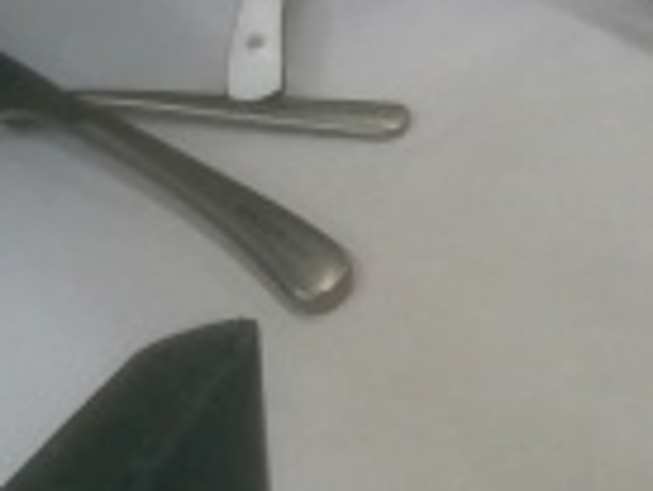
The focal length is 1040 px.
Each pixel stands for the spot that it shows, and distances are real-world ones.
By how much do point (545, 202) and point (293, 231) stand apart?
0.209ft

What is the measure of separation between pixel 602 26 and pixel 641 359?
12.3cm

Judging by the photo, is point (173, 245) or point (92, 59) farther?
point (92, 59)

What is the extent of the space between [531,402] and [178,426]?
144 millimetres

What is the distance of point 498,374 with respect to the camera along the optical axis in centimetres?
22.2

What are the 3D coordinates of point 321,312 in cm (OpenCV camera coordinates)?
(0.0, 1.6, 24.9)

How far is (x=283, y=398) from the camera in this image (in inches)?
9.22

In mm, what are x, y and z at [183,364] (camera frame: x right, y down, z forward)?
(-12, 11, 93)

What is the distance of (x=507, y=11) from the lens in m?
0.32

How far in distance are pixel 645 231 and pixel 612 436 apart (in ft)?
0.19

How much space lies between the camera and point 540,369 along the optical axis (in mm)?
220

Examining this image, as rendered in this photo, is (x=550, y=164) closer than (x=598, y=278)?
No

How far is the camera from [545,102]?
0.925 ft

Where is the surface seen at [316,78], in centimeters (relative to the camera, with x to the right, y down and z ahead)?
(-0.1, -4.9, 31.6)

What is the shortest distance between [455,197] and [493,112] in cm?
3.4

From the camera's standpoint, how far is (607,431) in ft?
0.67

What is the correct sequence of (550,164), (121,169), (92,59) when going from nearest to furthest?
(550,164) → (121,169) → (92,59)

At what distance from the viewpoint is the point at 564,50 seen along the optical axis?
29.7 cm

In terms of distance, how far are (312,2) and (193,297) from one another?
0.413ft

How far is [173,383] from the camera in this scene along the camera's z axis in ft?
0.29

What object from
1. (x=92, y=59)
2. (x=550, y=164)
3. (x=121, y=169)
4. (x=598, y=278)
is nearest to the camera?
(x=598, y=278)

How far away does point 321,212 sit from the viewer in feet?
0.90
